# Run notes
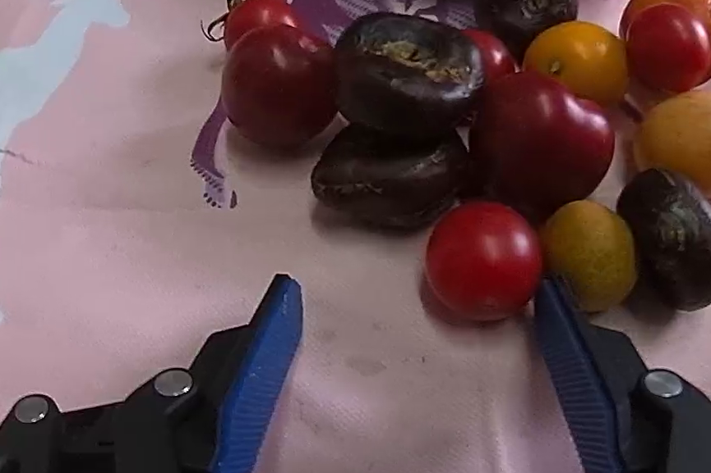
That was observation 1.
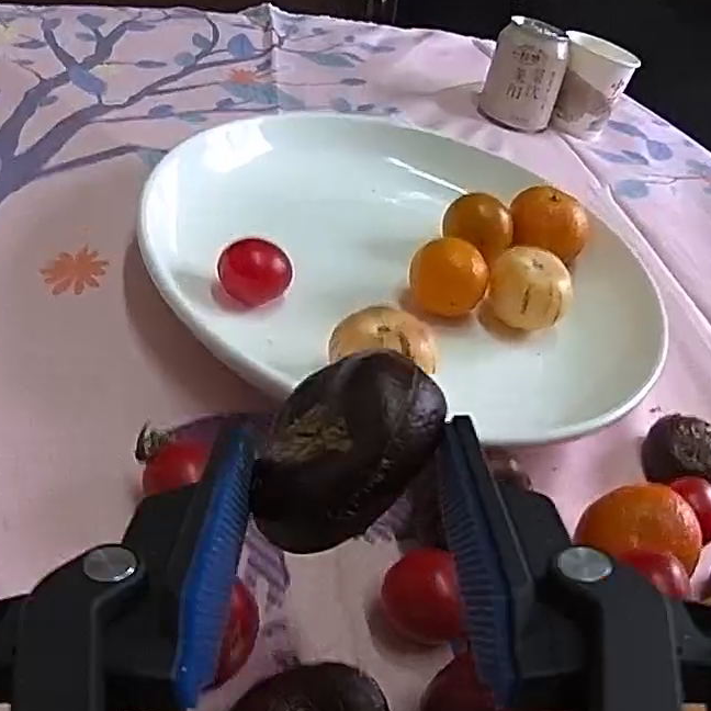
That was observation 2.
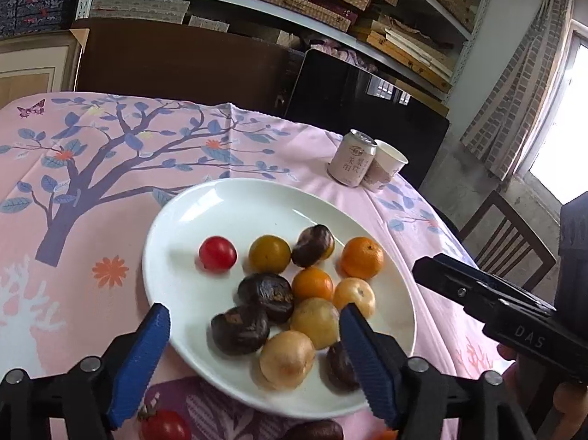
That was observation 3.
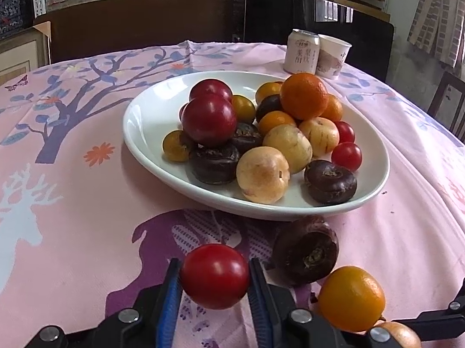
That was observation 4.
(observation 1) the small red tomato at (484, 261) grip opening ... 3 cm
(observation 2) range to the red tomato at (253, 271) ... 28 cm
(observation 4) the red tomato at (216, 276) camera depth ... 10 cm
